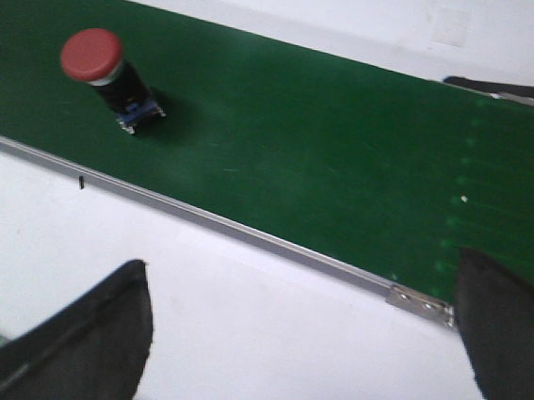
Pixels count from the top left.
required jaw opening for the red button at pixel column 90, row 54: 35 mm
